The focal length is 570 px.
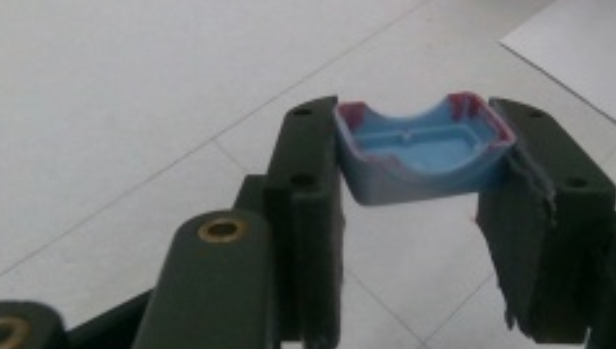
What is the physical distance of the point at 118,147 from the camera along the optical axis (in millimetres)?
185

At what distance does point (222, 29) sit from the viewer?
8.46 inches

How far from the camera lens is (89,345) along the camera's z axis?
0.245 ft

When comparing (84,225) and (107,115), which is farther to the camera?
(107,115)

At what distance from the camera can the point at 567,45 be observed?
20.1 centimetres

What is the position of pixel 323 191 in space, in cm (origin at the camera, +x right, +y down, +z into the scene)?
(0.2, 0.3, 8.3)

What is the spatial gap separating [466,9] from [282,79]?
0.079 metres

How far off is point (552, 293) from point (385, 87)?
0.120m

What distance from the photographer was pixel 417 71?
19.8cm

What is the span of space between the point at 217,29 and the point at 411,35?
7.2cm

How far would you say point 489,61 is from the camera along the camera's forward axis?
7.82 inches

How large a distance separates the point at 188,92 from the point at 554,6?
5.61 inches

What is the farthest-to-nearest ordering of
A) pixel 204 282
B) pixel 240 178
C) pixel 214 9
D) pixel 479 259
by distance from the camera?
pixel 214 9 → pixel 240 178 → pixel 479 259 → pixel 204 282

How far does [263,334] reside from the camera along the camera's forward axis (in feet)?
0.200

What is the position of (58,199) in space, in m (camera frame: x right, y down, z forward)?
(-0.072, 0.008, 0.174)

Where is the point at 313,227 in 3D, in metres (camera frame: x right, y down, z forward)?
(0.001, 0.008, 0.083)

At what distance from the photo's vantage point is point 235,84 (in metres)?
0.198

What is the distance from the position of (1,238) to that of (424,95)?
0.443 ft

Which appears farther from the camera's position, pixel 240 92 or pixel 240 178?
pixel 240 92

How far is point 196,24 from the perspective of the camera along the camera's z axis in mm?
217

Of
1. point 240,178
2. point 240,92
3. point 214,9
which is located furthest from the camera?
point 214,9

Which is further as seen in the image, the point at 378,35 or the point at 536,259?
the point at 378,35

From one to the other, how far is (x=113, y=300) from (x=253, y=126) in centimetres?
6.8
